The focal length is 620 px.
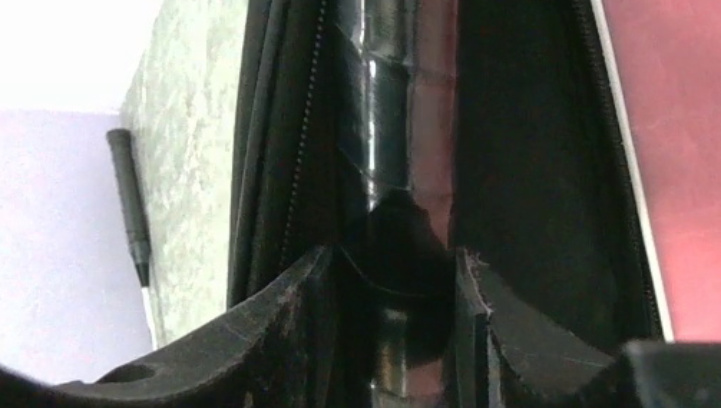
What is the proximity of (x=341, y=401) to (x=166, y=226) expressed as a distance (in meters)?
0.583

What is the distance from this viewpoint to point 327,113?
0.430 feet

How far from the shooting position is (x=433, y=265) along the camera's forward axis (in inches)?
5.19

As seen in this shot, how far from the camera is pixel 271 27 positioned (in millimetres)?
125

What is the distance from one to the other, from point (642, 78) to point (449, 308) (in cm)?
8.5

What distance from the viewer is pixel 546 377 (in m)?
0.068

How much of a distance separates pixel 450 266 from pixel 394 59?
0.151 feet

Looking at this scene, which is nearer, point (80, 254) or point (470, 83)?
point (470, 83)

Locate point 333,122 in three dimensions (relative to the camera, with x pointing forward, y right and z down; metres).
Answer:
(0.131, -0.005, -0.017)

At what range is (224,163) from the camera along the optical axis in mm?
528

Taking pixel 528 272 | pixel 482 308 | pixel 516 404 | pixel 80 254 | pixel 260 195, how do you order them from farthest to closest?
1. pixel 80 254
2. pixel 528 272
3. pixel 260 195
4. pixel 482 308
5. pixel 516 404

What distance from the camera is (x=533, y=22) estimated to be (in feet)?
0.573

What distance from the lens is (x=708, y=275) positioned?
150 mm

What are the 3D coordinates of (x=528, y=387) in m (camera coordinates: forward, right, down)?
(0.063, 0.017, 0.019)

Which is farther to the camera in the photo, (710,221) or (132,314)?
(132,314)

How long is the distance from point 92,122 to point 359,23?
84.0cm

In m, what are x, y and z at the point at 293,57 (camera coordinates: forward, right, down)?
(0.124, -0.013, -0.029)

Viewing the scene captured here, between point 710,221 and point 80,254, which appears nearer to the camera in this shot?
point 710,221

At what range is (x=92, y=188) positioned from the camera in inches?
33.19

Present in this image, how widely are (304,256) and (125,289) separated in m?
0.745

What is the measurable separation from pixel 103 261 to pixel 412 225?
76.8cm

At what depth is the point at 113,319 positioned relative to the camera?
0.801 meters

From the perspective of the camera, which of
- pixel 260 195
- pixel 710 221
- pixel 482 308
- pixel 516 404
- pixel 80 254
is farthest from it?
pixel 80 254
